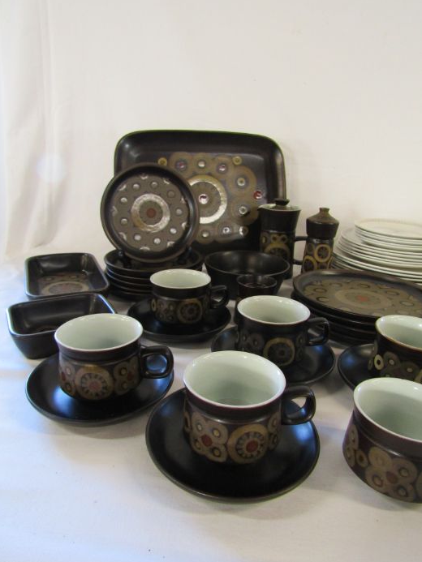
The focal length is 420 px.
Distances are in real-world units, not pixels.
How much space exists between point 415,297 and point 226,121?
675 millimetres

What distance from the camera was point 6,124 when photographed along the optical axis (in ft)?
3.70

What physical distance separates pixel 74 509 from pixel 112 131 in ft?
3.31

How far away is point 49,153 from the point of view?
1198 mm

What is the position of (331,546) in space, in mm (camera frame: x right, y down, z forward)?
(112, 247, 388)

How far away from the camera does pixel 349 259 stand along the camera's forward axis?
0.98m

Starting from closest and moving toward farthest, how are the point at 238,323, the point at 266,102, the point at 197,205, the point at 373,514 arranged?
the point at 373,514 < the point at 238,323 < the point at 197,205 < the point at 266,102

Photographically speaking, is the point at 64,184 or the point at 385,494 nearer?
the point at 385,494

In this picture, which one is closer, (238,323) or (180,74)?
(238,323)

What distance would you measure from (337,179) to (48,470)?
3.30 feet

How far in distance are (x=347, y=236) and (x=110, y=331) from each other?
670 millimetres

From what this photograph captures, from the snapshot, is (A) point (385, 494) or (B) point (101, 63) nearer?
(A) point (385, 494)

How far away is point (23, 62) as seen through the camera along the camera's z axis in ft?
3.56

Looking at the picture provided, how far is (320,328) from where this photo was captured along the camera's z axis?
0.75m

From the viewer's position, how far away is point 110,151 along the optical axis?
119 cm

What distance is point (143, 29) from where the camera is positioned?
1077mm

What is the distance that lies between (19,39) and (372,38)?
2.91ft

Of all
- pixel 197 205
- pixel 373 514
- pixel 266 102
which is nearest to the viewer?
pixel 373 514

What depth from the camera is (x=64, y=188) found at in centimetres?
124

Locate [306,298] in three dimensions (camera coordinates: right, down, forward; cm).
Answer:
(17, 3, 76)

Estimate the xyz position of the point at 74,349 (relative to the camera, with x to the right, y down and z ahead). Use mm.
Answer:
(-165, 83, 503)

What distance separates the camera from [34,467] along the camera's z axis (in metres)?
0.46

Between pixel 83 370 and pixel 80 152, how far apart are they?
87cm
